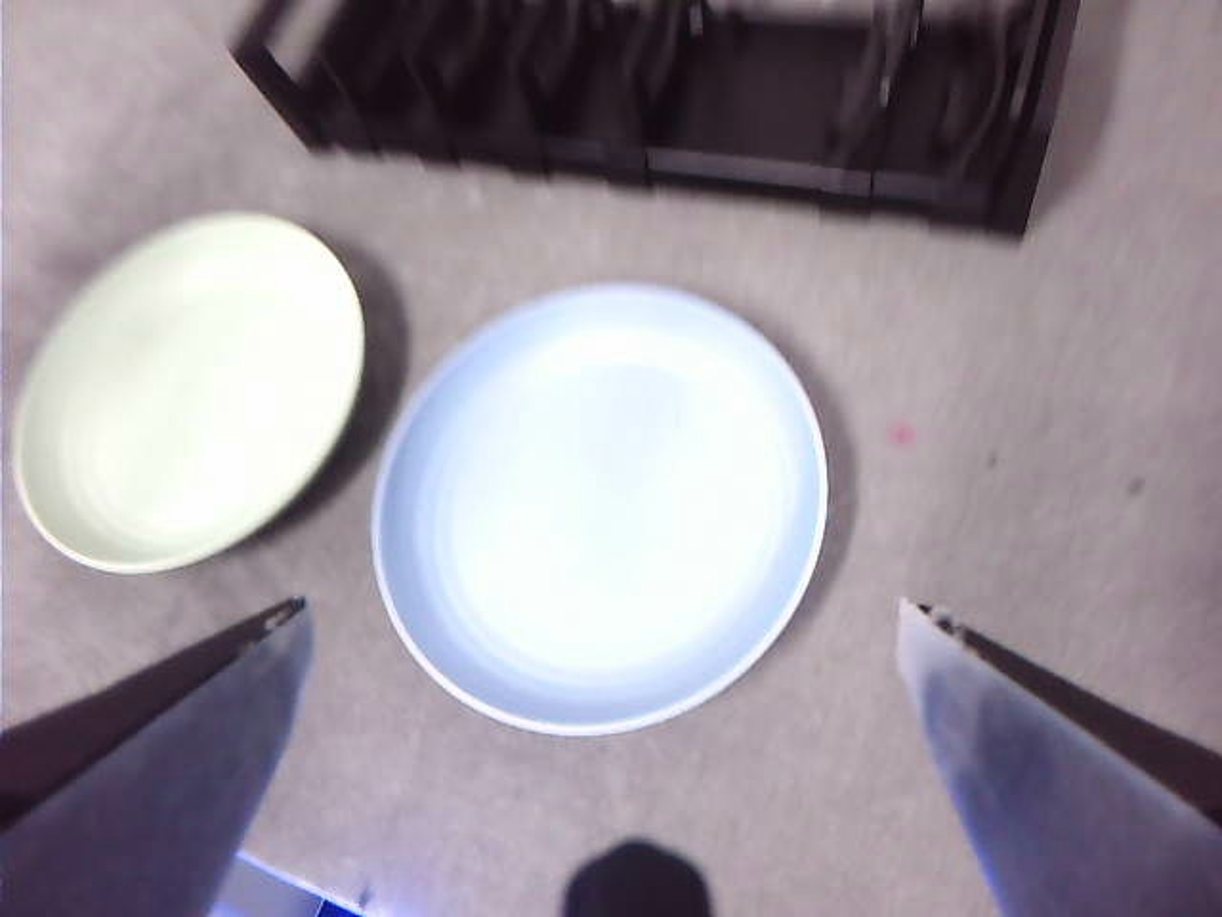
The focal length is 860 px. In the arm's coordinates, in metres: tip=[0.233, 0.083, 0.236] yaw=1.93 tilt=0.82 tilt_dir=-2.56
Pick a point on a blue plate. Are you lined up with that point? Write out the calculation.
Blue plate: at (602, 501)
Going straight down, the gripper lands at: (752, 756)
Error right in the picture: about -0.061 m
Error up in the picture: about 0.108 m
Picture right, in the arm's axes = (cos(yaw), sin(yaw)) = (cos(1.93), sin(1.93)) = (-0.352, 0.936)
Picture up, in the arm's axes = (-sin(yaw), cos(yaw)) = (-0.936, -0.352)
Move = error right * picture right + error up * picture up = -0.061 * (-0.352, 0.936) + 0.108 * (-0.936, -0.352) = (-0.080, -0.095) m
Target = tip + move = (0.233, 0.083) + (-0.080, -0.095) = (0.153, -0.012) m
Length of the move = sqrt((-0.080)^2 + (-0.095)^2) = 0.124 m
Lined up (within 0.02 m)? 0.124 >= 0.02, so no
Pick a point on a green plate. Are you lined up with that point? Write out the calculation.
Green plate: at (188, 388)
Going straight down, the gripper lands at: (752, 756)
Error right in the picture: about -0.293 m
Error up in the picture: about 0.190 m
Picture right, in the arm's axes = (cos(yaw), sin(yaw)) = (cos(1.93), sin(1.93)) = (-0.352, 0.936)
Picture up, in the arm's axes = (-sin(yaw), cos(yaw)) = (-0.936, -0.352)
Move = error right * picture right + error up * picture up = -0.293 * (-0.352, 0.936) + 0.190 * (-0.936, -0.352) = (-0.075, -0.341) m
Target = tip + move = (0.233, 0.083) + (-0.075, -0.341) = (0.158, -0.258) m
Length of the move = sqrt((-0.075)^2 + (-0.341)^2) = 0.349 m
Lined up (within 0.02 m)? 0.349 >= 0.02, so no
